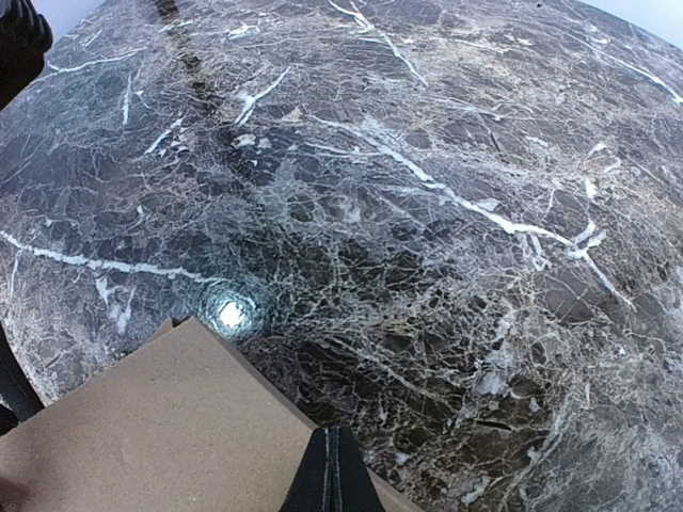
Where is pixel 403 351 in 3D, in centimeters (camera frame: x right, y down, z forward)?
(3.3, 4.3, 16.0)

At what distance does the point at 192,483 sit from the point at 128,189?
8.06 inches

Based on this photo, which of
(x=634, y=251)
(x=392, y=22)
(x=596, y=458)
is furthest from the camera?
(x=392, y=22)

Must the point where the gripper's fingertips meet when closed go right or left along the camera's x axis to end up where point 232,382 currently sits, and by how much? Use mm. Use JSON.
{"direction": "left", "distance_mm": 31}

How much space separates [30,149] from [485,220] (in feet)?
1.34

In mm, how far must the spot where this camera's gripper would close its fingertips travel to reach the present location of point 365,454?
60

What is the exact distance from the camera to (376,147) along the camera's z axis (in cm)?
21.3

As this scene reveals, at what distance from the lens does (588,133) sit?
8.05 inches

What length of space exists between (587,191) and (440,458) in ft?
0.57

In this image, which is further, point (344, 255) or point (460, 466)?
point (344, 255)

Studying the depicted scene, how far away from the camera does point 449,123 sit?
0.22m

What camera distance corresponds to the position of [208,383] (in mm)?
102

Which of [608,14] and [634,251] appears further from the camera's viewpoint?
[608,14]

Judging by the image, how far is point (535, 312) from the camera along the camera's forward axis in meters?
0.16

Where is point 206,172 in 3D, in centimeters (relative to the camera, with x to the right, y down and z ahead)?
(-8.0, -5.4, 22.0)

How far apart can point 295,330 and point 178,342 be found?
70mm

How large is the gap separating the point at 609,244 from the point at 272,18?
34.1cm

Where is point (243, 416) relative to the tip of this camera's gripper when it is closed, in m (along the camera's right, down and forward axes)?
(-0.026, -0.005, 0.005)

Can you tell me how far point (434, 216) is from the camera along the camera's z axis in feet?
0.62

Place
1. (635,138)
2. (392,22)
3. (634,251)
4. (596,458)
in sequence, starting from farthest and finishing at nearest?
(392,22), (635,138), (634,251), (596,458)

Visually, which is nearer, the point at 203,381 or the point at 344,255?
the point at 203,381

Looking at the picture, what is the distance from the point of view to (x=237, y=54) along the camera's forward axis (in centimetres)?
27.8

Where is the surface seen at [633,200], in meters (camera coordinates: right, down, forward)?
(0.195, -0.037, 0.179)

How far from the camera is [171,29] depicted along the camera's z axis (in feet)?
1.07

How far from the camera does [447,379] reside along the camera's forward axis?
15.2 cm

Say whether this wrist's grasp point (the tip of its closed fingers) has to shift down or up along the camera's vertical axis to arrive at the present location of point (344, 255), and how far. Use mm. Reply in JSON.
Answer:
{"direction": "up", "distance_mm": 53}

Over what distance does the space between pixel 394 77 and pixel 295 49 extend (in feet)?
0.30
